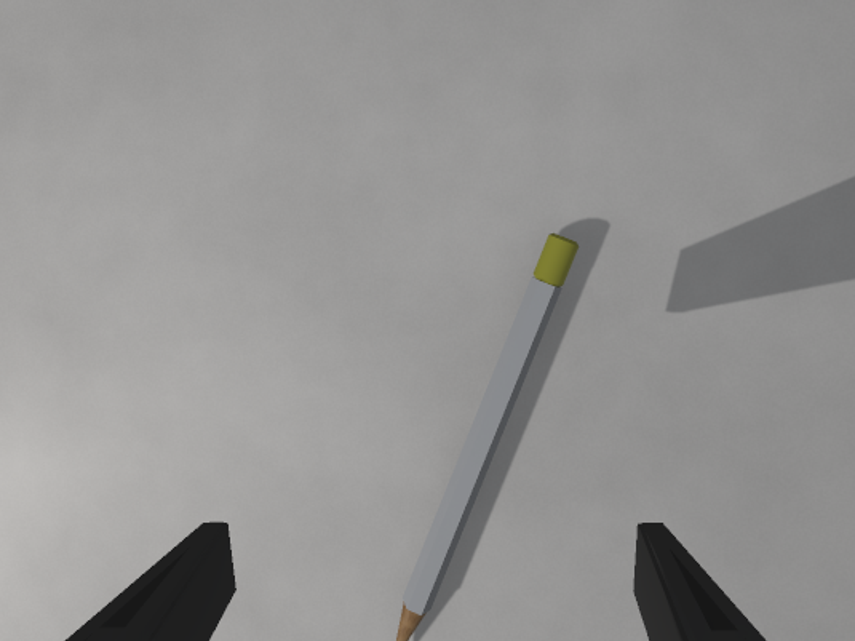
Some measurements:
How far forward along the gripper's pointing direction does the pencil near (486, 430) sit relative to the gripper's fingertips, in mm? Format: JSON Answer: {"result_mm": 63}
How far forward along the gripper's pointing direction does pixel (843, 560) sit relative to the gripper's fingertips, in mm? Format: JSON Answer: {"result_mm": 58}
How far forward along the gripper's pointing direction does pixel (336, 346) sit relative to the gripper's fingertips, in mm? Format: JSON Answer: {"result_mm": 80}
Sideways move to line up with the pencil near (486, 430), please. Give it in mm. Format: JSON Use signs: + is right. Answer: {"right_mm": 11}
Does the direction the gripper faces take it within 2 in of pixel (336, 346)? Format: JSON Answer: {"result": true}
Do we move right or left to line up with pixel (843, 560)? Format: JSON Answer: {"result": "right"}
